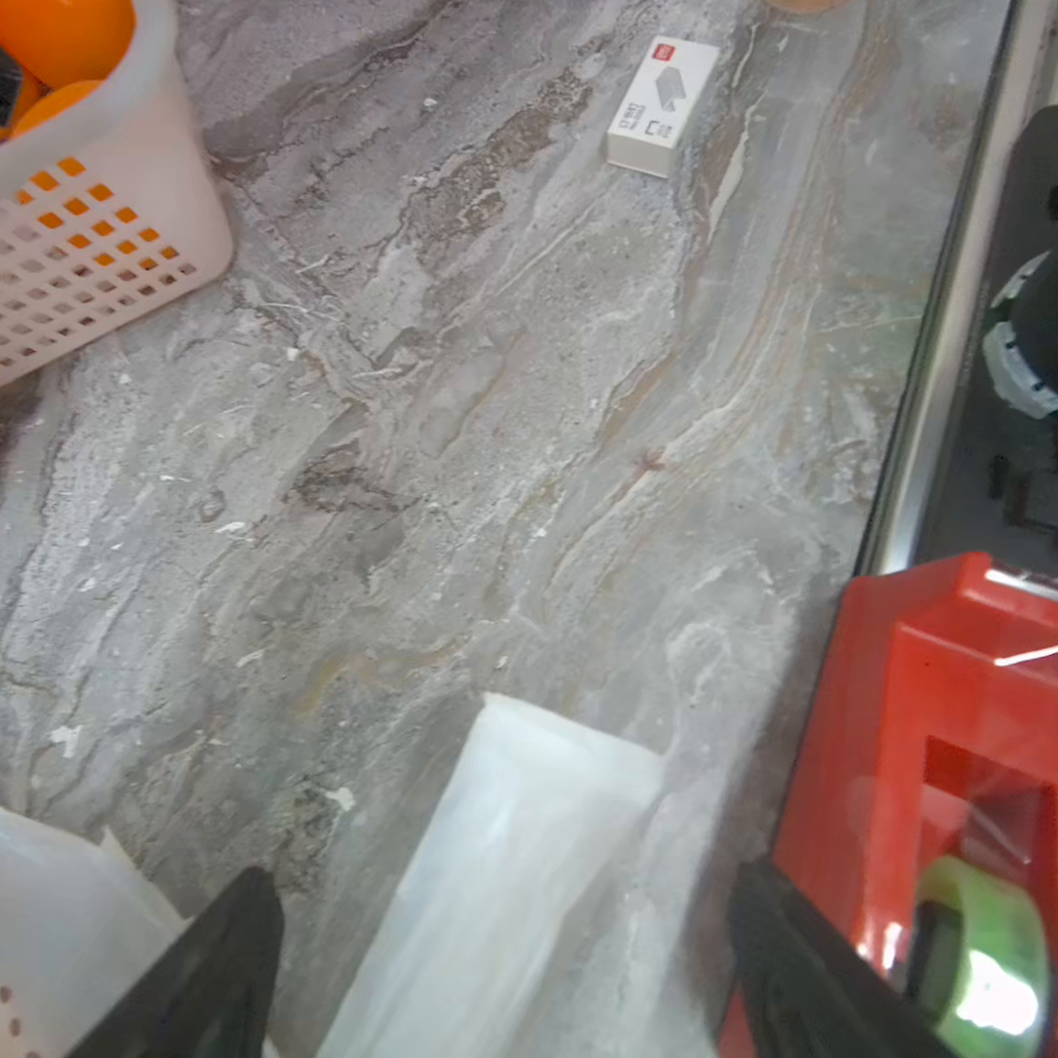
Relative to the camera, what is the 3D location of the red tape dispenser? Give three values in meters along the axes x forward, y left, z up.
(0.159, -0.122, -0.044)
